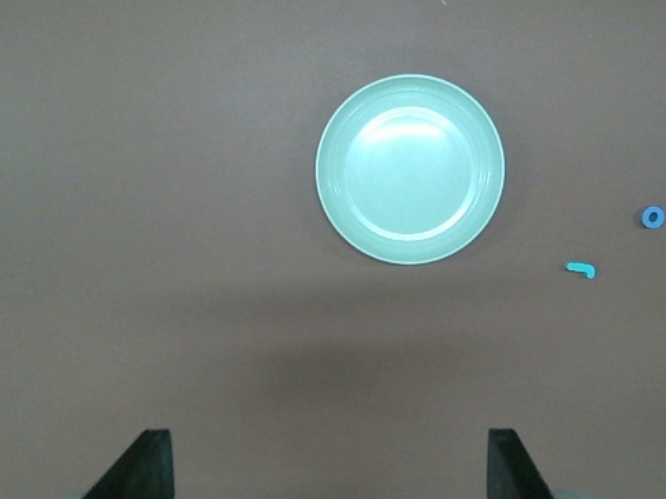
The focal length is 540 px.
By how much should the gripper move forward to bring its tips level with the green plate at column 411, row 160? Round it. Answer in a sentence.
The green plate is 42 cm ahead.
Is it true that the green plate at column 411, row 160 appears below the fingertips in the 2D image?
No.
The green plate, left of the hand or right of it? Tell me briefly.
Right for the green plate.
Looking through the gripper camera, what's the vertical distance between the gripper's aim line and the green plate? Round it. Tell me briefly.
11 cm up.
